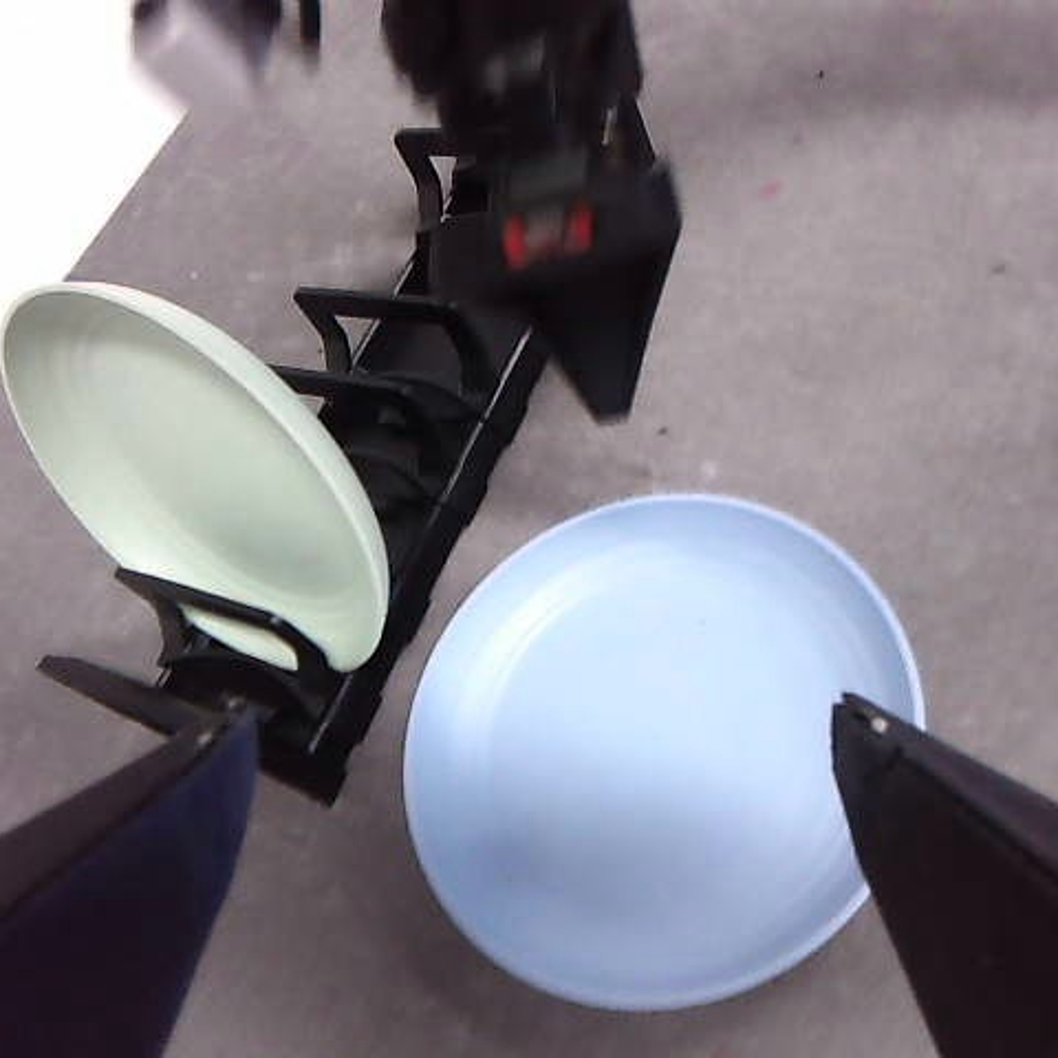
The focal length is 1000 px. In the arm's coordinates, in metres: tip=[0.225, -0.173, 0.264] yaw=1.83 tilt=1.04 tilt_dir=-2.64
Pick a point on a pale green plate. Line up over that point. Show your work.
Pale green plate: pixel (190, 463)
Spot straight below the gripper: (863, 1044)
Offset right in the image ≈ -0.226 m
Offset up in the image ≈ 0.229 m
Image right, in the arm's axes = (cos(yaw), sin(yaw)) = (cos(1.83), sin(1.83)) = (-0.256, 0.967)
Image up, in the arm's axes = (-sin(yaw), cos(yaw)) = (-0.967, -0.256)
Move = offset right * image right + offset up * image up = -0.226 * (-0.256, 0.967) + 0.229 * (-0.967, -0.256) = (-0.164, -0.277) m
Target = tip + move = (0.225, -0.173) + (-0.164, -0.277) = (0.061, -0.450) m
Distance to move = sqrt((-0.164)^2 + (-0.277)^2) = 0.322 m
Already lined up (within 0.02 m)? 0.322 >= 0.02, so no
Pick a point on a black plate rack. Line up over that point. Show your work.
Black plate rack: pixel (463, 441)
Spot straight below the gripper: (863, 1044)
Offset right in the image ≈ -0.130 m
Offset up in the image ≈ 0.264 m
Image right, in the arm's axes = (cos(yaw), sin(yaw)) = (cos(1.83), sin(1.83)) = (-0.256, 0.967)
Image up, in the arm's axes = (-sin(yaw), cos(yaw)) = (-0.967, -0.256)
Move = offset right * image right + offset up * image up = -0.130 * (-0.256, 0.967) + 0.264 * (-0.967, -0.256) = (-0.222, -0.193) m
Target = tip + move = (0.225, -0.173) + (-0.222, -0.193) = (0.003, -0.366) m
Distance to move = sqrt((-0.222)^2 + (-0.193)^2) = 0.294 m
Already lined up (within 0.02 m)? 0.294 >= 0.02, so no
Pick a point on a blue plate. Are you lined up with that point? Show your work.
Blue plate: pixel (662, 739)
Spot straight below the gripper: (863, 1044)
Offset right in the image ≈ -0.053 m
Offset up in the image ≈ 0.108 m
Image right, in the arm's axes = (cos(yaw), sin(yaw)) = (cos(1.83), sin(1.83)) = (-0.256, 0.967)
Image up, in the arm's axes = (-sin(yaw), cos(yaw)) = (-0.967, -0.256)
Move = offset right * image right + offset up * image up = -0.053 * (-0.256, 0.967) + 0.108 * (-0.967, -0.256) = (-0.091, -0.079) m
Target = tip + move = (0.225, -0.173) + (-0.091, -0.079) = (0.134, -0.252) m
Distance to move = sqrt((-0.091)^2 + (-0.079)^2) = 0.121 m
Lined up (within 0.02 m)? 0.121 >= 0.02, so no
